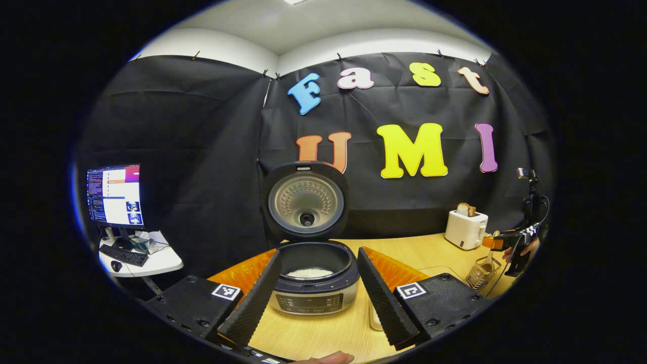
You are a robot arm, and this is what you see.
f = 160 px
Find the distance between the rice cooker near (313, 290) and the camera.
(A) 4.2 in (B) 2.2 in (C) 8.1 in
(C) 8.1 in
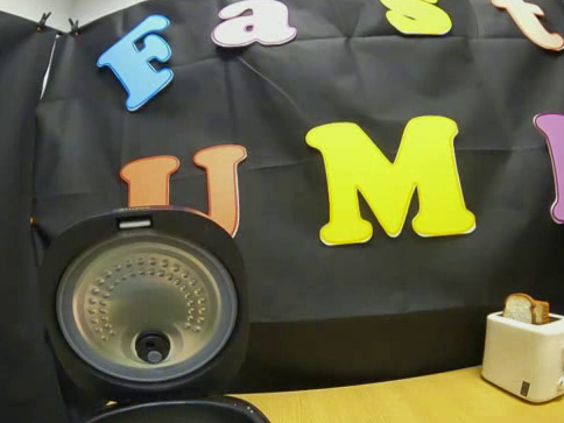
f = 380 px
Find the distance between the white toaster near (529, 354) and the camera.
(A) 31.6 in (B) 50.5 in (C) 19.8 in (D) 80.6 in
(C) 19.8 in
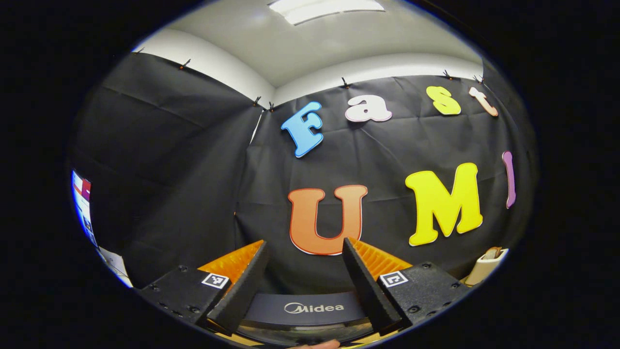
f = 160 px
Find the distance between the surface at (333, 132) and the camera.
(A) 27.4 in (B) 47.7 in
(A) 27.4 in
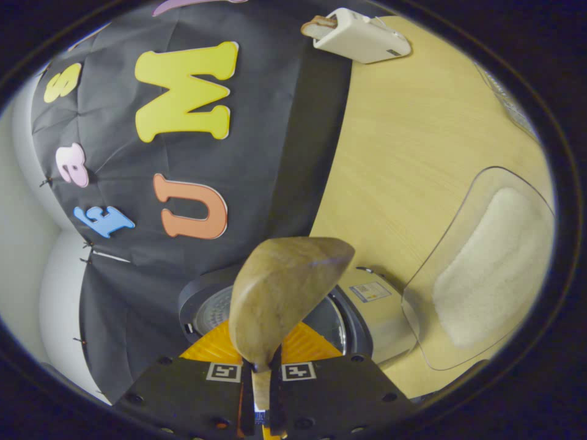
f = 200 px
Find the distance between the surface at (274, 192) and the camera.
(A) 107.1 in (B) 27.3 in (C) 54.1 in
(B) 27.3 in
